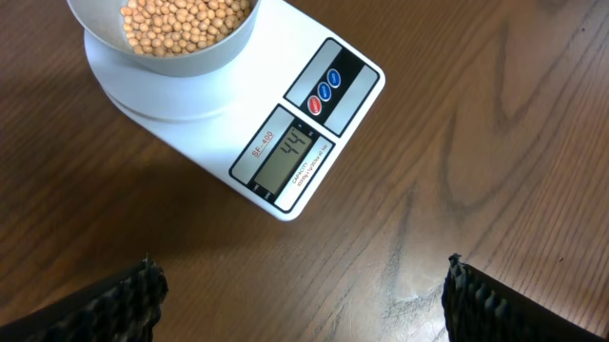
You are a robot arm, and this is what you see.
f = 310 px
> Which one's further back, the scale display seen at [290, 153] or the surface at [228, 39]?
scale display seen at [290, 153]
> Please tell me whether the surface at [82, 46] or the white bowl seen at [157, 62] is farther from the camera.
surface at [82, 46]
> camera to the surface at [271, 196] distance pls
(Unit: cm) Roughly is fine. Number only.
23
